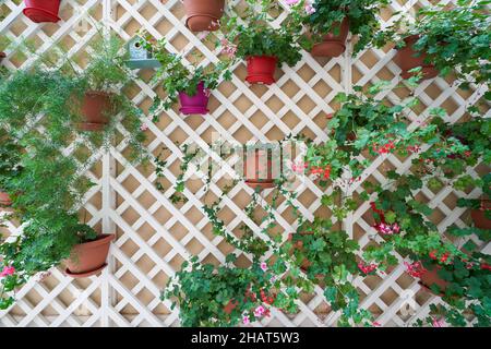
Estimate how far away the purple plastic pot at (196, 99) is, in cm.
113.9
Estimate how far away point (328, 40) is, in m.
1.081
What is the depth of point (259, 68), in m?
1.110
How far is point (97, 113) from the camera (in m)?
1.102
